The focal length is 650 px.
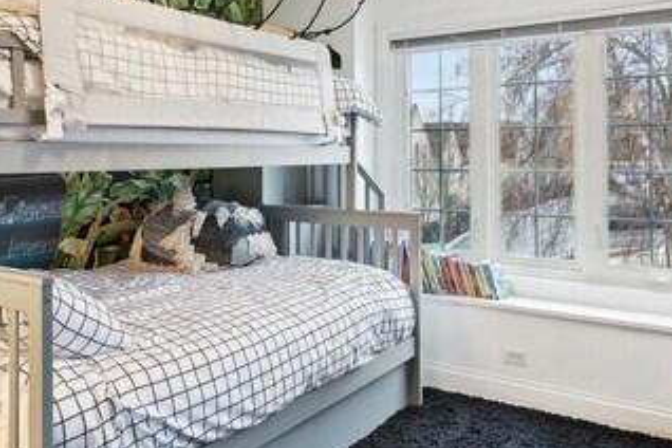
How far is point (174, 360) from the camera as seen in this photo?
74.2 inches

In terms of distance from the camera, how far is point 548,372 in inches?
122

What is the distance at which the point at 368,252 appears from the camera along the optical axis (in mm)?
3396

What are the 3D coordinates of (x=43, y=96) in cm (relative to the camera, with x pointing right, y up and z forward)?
(-83, 37, 188)

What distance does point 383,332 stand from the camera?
9.40 ft

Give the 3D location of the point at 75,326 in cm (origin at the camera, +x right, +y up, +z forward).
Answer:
(-67, -26, 174)

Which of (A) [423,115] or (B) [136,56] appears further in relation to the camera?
(A) [423,115]

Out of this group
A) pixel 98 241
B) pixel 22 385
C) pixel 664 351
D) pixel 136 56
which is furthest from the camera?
pixel 98 241

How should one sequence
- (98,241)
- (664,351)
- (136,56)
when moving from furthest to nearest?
(98,241)
(664,351)
(136,56)

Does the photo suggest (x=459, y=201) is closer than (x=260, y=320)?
No

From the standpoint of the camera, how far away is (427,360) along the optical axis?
3.48 m

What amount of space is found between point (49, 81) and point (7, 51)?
0.13 m

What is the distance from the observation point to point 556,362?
3070 mm

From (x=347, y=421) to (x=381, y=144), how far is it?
1696mm

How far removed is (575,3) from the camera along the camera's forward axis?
3.10m

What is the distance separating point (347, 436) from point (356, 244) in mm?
1080

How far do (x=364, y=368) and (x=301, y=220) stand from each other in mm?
1042

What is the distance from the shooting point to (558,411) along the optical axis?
10.1 ft

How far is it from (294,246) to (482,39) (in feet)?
5.04

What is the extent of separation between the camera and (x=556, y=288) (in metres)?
3.30

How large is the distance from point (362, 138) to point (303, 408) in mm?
1840

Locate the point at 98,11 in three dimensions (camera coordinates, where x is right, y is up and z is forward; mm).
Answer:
(-723, 653, 1969)

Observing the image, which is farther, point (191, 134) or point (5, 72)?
point (191, 134)
